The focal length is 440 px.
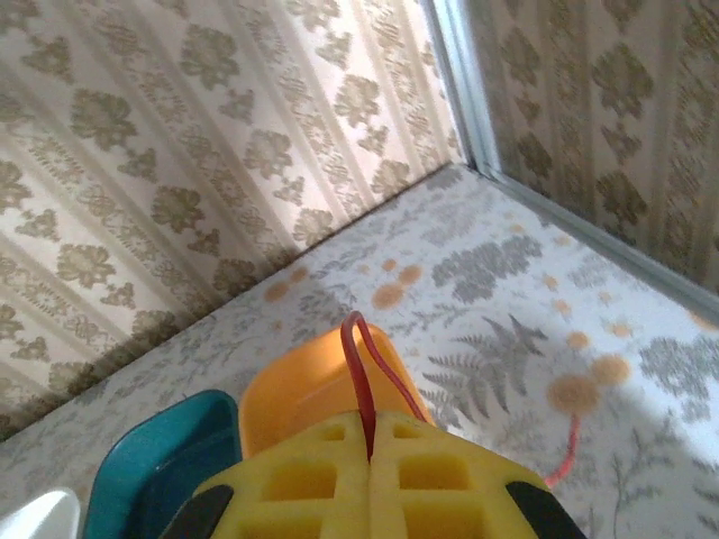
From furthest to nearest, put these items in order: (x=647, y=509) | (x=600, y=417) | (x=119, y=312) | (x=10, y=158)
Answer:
(x=119, y=312), (x=10, y=158), (x=600, y=417), (x=647, y=509)

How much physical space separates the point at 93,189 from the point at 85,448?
1.097 feet

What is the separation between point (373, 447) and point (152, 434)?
18.75 inches

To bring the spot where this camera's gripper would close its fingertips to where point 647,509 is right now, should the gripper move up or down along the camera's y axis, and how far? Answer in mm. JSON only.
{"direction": "down", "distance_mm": 134}

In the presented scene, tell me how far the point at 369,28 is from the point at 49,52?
0.357 meters

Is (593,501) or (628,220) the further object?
(628,220)

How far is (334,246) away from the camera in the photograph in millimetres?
658

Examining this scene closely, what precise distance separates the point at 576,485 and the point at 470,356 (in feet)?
0.481

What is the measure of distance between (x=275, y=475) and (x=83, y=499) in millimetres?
588

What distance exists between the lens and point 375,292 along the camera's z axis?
1.832 feet

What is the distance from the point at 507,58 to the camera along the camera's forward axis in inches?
20.63

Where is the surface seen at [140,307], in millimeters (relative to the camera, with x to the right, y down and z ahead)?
(-321, 55, 631)

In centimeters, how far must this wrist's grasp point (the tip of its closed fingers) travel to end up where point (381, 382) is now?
37.4

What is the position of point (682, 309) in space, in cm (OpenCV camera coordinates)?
(28.9, 3.6, 39.2)

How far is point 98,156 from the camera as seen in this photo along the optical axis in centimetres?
51.3

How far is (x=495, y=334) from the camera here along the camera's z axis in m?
0.450

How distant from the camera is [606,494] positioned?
1.051 feet

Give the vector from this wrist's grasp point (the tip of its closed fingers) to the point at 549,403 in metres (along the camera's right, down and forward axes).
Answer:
(0.162, 0.082, 0.288)

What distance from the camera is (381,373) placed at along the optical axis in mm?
464

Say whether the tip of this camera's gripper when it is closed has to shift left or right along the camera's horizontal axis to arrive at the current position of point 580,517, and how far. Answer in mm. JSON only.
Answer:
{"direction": "right", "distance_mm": 158}

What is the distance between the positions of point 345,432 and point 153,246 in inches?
23.11

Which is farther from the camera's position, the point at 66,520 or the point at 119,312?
the point at 119,312

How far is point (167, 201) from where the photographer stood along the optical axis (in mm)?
570

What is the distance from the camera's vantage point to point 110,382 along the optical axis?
639 mm

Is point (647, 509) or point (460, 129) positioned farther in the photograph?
point (460, 129)

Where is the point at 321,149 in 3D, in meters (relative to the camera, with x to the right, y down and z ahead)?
(-0.057, -0.167, 0.613)

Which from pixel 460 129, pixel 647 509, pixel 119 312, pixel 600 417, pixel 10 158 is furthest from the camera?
pixel 460 129
